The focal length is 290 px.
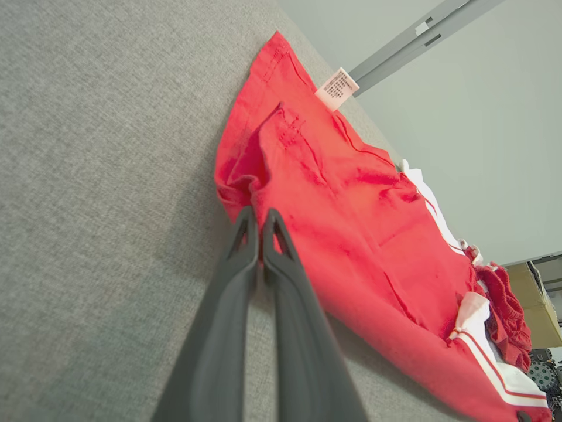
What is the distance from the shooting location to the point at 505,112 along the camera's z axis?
68.9cm

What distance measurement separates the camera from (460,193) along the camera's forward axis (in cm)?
86.7

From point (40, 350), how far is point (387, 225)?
251 mm

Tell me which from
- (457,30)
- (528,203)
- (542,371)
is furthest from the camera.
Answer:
(542,371)

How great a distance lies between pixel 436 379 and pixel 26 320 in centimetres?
25.3

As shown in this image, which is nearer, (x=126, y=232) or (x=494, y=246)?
(x=126, y=232)

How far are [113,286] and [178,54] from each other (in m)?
0.127

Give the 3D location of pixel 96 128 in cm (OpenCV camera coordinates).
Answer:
(-7.4, -3.3, 10.6)

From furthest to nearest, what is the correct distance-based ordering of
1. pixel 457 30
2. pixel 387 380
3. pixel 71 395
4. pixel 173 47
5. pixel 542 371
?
pixel 542 371 → pixel 457 30 → pixel 387 380 → pixel 173 47 → pixel 71 395

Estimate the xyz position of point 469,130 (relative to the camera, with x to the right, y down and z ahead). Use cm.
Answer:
(45.7, -19.5, 72.9)

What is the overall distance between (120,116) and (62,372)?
97 mm

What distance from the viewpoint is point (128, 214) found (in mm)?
107

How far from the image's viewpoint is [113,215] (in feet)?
0.340

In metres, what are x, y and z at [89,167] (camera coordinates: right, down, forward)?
(-0.072, -0.016, 0.101)

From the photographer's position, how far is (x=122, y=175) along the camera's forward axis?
0.359ft

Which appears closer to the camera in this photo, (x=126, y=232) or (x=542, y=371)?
(x=126, y=232)

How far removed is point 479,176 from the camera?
817mm

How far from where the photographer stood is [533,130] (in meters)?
0.710

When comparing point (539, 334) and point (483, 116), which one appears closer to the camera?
point (483, 116)

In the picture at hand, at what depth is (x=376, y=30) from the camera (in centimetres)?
59.1

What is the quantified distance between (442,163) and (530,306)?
625mm

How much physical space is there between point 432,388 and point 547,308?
3.634ft

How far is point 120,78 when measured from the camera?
0.395 feet
